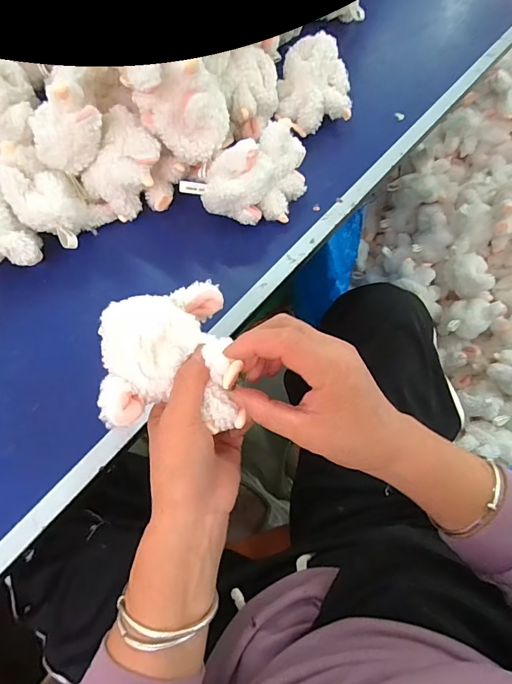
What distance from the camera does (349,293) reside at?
0.546 metres

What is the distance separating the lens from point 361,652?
0.287 meters

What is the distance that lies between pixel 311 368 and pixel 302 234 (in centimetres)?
24.4

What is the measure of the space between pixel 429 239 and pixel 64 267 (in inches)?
26.79

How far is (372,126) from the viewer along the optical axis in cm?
52.5

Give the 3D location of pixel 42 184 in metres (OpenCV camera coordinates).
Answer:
(-0.214, -0.158, 0.401)

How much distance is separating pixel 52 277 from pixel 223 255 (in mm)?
185

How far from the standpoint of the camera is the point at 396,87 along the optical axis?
1.871 feet

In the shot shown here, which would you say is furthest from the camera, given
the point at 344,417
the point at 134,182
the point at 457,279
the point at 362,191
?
the point at 457,279

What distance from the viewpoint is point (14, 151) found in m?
0.398

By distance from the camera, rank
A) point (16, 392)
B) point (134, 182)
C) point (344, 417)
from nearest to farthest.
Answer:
point (344, 417)
point (16, 392)
point (134, 182)

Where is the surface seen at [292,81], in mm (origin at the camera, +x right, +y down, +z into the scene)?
(46, -321, 494)

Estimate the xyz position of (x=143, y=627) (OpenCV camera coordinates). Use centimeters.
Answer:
(-7.3, 18.6, 26.0)

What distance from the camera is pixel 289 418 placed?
0.271 metres

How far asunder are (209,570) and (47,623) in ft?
0.922

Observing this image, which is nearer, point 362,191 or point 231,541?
point 362,191

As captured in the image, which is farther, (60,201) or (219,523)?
(60,201)

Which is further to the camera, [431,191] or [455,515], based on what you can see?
[431,191]

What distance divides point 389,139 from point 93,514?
59.1 cm

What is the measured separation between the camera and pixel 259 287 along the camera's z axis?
42.1cm

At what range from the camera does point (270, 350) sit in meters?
0.249

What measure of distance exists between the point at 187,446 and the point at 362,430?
11.7cm

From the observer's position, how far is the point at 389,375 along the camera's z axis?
0.457 metres
